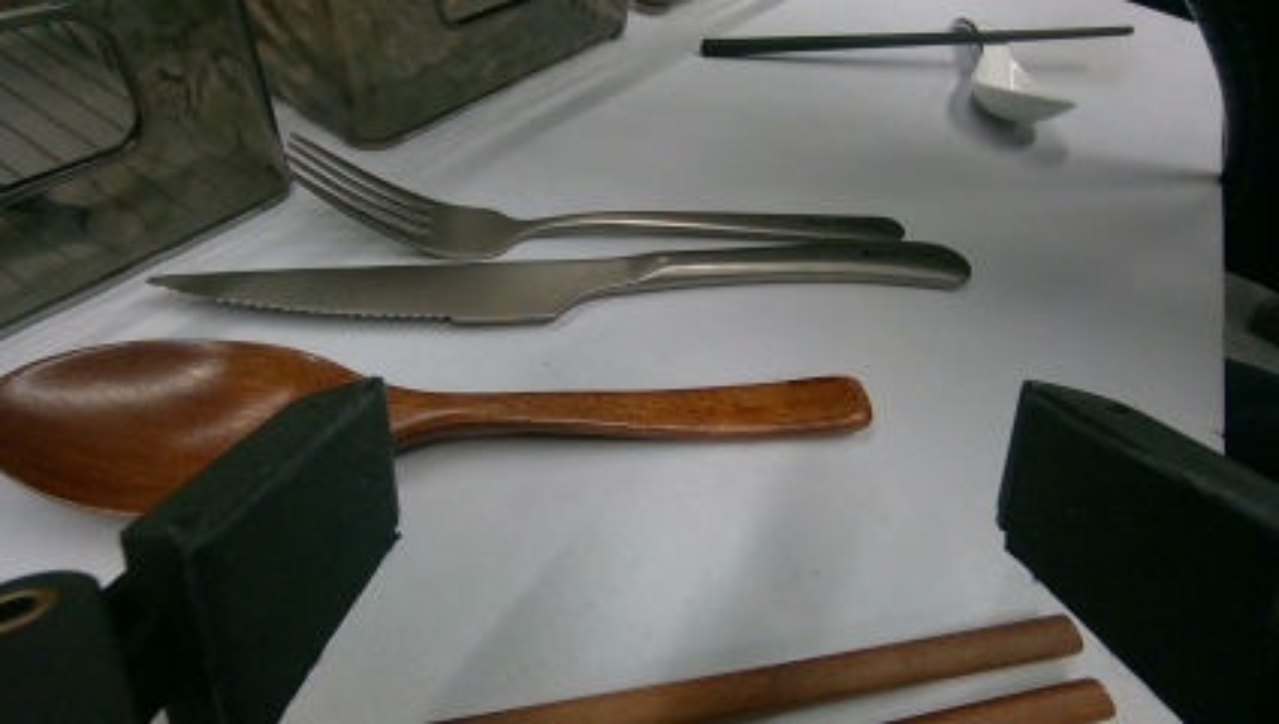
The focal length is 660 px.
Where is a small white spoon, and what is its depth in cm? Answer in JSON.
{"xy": [1015, 98], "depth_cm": 28.1}
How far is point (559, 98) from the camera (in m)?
0.253
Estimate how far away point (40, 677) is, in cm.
4.5
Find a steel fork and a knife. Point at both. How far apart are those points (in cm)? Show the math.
Steel fork: at (444, 230), depth ≈ 18.8 cm
Knife: at (490, 294), depth ≈ 17.3 cm
Offset across the image ≈ 2.6 cm
Depth offset = 18.8 − 17.3 = 1.5 cm
Distance = √(offset across the image² + depth offset²) = √(2.6² + 1.5²) = 3.0 cm
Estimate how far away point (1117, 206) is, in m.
0.264
